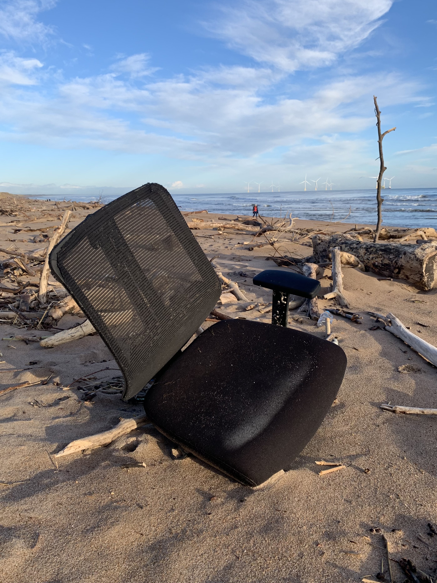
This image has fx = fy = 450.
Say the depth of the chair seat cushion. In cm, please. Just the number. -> 116.8
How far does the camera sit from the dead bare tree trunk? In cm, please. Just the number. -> 393.5
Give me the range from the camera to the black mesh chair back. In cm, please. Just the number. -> 110.9
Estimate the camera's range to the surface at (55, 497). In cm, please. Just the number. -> 105.4
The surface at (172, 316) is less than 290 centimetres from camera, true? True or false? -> true
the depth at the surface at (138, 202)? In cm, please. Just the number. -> 112.9
